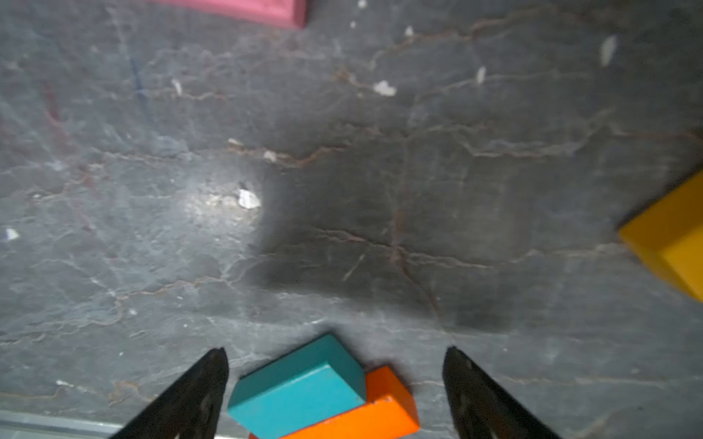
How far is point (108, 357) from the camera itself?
126 millimetres

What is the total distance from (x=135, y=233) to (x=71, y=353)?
0.089 metres

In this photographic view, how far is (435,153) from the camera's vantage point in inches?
3.11

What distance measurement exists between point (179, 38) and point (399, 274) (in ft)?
0.329

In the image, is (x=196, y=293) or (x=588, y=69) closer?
(x=588, y=69)

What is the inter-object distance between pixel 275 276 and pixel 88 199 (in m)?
0.072

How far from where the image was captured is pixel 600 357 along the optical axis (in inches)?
4.52

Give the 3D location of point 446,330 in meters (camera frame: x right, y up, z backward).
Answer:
(0.048, -0.046, -0.110)

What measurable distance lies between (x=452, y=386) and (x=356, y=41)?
10.9cm

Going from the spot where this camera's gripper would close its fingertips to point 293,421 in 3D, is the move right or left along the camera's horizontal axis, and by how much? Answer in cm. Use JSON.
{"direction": "left", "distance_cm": 2.3}

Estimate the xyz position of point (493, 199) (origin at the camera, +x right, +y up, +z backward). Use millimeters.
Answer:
(53, 6, -85)

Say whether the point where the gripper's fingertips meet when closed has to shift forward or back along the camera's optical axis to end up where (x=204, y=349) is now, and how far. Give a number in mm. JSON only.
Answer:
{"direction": "forward", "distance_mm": 26}

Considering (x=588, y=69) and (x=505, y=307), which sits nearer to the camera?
(x=588, y=69)

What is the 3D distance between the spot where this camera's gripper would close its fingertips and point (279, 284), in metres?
0.037

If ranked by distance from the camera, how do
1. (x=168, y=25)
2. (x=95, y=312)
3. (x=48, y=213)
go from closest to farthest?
1. (x=168, y=25)
2. (x=48, y=213)
3. (x=95, y=312)

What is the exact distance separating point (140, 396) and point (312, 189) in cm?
15.5

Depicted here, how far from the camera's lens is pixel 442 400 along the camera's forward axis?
13.1 centimetres

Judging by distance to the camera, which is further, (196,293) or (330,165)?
(196,293)

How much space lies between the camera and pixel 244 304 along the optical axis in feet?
0.354

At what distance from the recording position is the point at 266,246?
0.095 metres

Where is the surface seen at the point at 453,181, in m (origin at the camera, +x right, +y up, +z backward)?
(0.038, 0.012, -0.082)

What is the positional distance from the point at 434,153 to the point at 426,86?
0.062 feet

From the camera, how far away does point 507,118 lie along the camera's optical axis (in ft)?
0.242

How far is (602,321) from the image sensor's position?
106 mm

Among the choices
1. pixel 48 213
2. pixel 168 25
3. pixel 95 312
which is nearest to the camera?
pixel 168 25

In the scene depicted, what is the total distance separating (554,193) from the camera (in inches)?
3.27

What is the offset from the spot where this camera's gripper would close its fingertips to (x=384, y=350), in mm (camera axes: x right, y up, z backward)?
(20, -7, -22)
